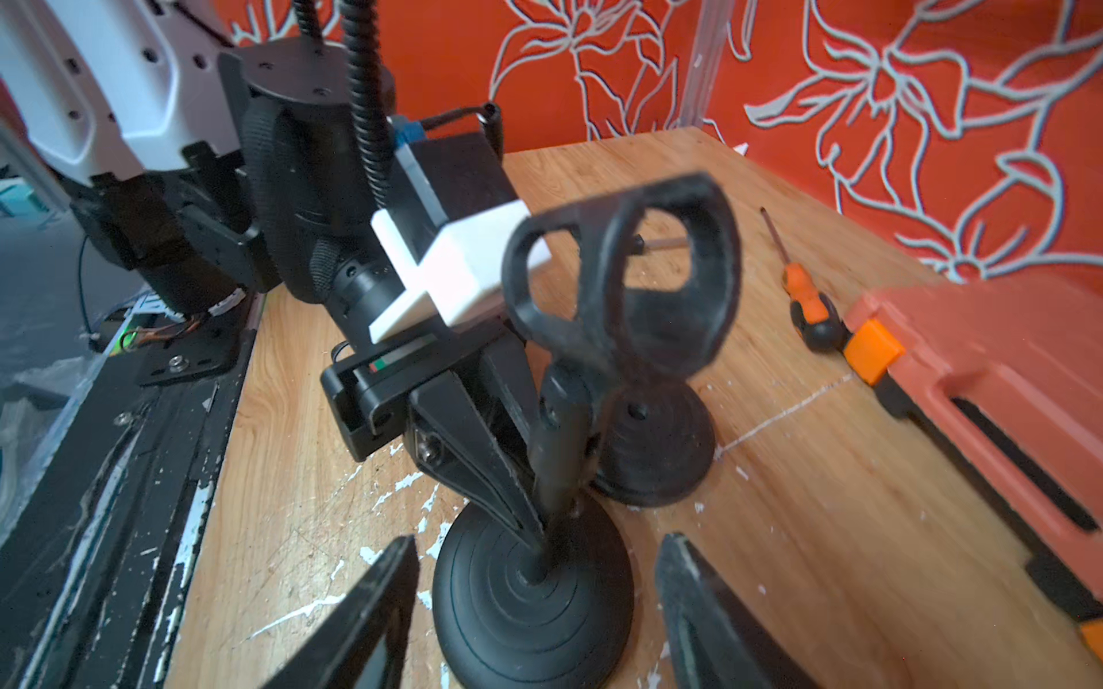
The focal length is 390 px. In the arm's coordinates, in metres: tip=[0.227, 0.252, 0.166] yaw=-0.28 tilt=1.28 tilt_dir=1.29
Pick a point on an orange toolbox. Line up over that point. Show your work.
Orange toolbox: pixel (982, 357)
Spot straight below the gripper: (536, 666)
Offset right in the picture ~ 0.306 m
Offset up in the picture ~ 0.153 m
Picture right, in the arm's axes = (cos(yaw), sin(yaw)) = (cos(-0.28), sin(-0.28)) = (0.961, -0.276)
Picture up, in the arm's axes = (-sin(yaw), cos(yaw)) = (0.276, 0.961)
Move = offset right * picture right + offset up * picture up = 0.306 * (0.961, -0.276) + 0.153 * (0.276, 0.961) = (0.336, 0.063) m
Goal = tip + move = (0.227, 0.252) + (0.336, 0.063) = (0.563, 0.315) m
Length of the move = sqrt(0.336**2 + 0.063**2) = 0.342 m
Lined up to begin with (within 0.02 m)? 0.342 >= 0.02, so no
